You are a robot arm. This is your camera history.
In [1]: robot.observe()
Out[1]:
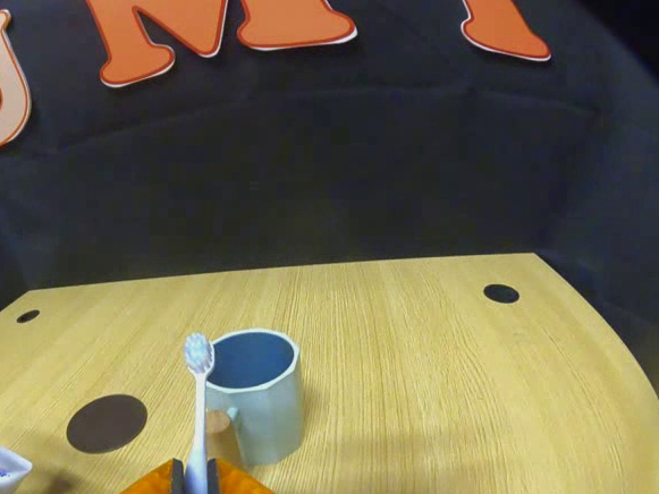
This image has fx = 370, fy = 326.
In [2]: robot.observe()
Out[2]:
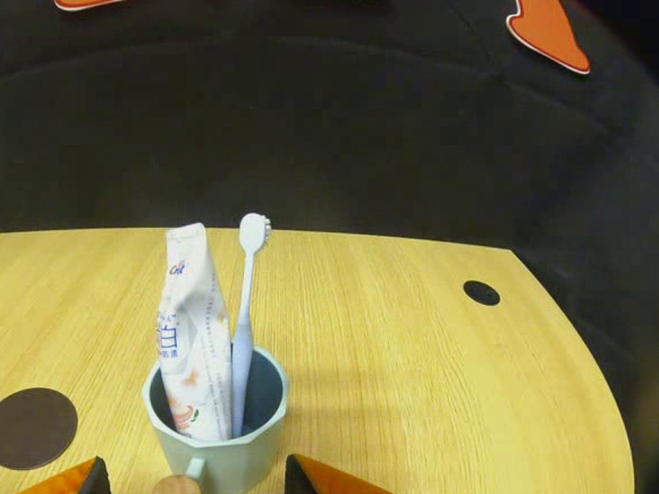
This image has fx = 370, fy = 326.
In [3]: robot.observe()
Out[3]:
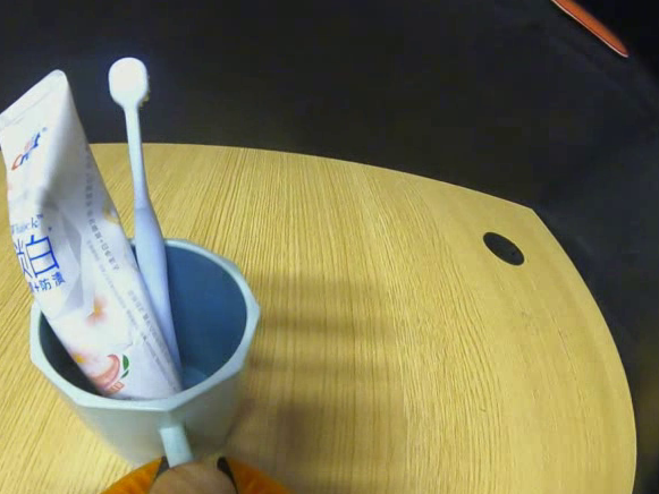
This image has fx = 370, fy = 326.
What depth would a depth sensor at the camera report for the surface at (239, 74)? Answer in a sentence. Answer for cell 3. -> I'd estimate 35.1 cm.
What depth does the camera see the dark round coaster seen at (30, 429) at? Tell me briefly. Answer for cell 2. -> 18.2 cm or so.
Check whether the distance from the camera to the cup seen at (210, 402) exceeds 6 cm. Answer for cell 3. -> Yes
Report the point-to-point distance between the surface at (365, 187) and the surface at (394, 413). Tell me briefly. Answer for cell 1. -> approx 35.4 cm
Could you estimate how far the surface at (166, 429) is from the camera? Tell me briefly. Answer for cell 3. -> About 9.5 cm.
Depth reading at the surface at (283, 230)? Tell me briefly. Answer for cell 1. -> Roughly 58.9 cm from the viewpoint.
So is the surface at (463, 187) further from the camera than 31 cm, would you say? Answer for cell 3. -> Yes
